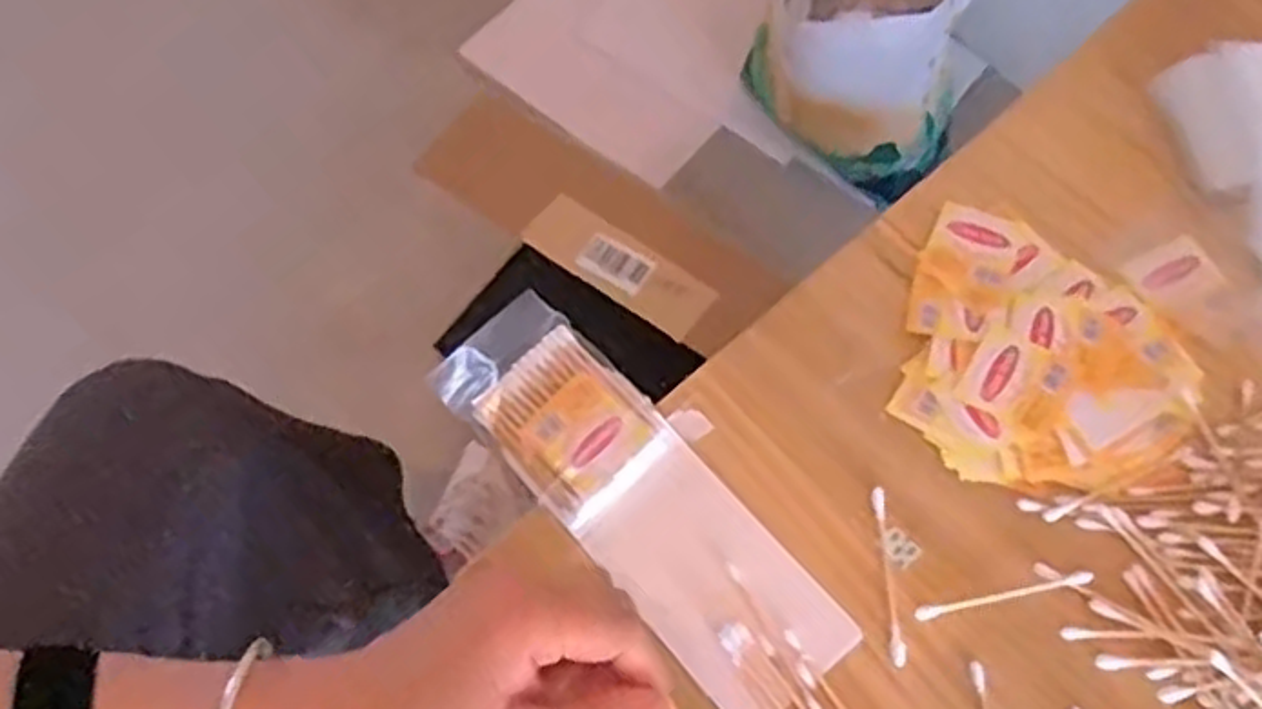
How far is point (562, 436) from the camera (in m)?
0.479
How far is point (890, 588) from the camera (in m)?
0.444
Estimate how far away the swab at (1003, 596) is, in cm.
44.1
